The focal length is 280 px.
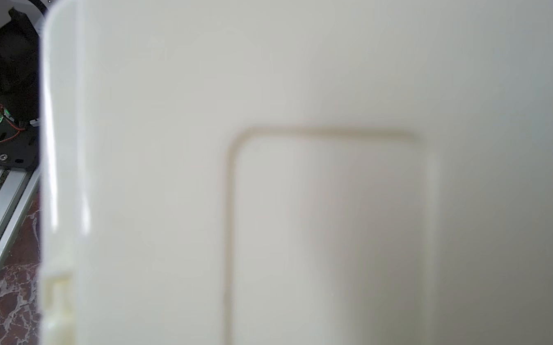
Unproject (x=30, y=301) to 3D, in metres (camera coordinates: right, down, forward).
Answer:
(-0.289, 0.141, 0.299)

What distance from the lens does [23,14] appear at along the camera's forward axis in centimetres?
32.9

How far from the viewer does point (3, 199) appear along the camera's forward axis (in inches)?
13.71

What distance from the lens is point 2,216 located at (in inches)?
13.26

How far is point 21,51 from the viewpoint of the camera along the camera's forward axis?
33.4 centimetres

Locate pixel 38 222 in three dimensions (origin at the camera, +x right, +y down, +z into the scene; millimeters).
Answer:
(-317, 62, 345)

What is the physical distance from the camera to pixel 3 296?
11.65 inches

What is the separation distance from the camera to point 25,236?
33.3cm

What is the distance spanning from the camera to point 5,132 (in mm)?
377

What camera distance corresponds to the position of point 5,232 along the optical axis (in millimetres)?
330

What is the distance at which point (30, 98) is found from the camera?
369mm
